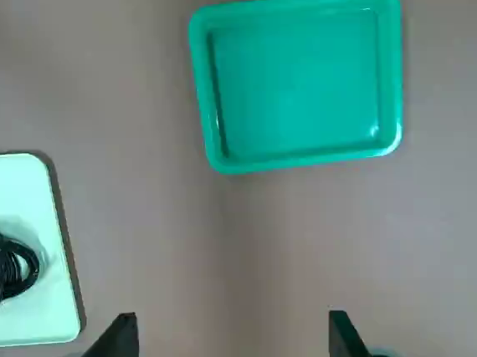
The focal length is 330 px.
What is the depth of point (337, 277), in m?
0.63
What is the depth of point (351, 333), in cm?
11.6
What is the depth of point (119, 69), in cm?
54.2
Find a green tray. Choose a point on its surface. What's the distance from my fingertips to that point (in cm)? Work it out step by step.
Where the fingertips would meet: at (236, 313), depth ≈ 15.6 cm
Green tray: at (298, 76), depth ≈ 54.8 cm
Forward = object depth − fingertip depth = 54.8 − 15.6 = 39.2 cm
Right of the fingertips ≈ 8.4 cm
Down from the fingertips ≈ -26.4 cm
Total distance = √(forward² + right² + down²) = √(39.2² + 8.4² + (-26.4)²) = 48.0 cm
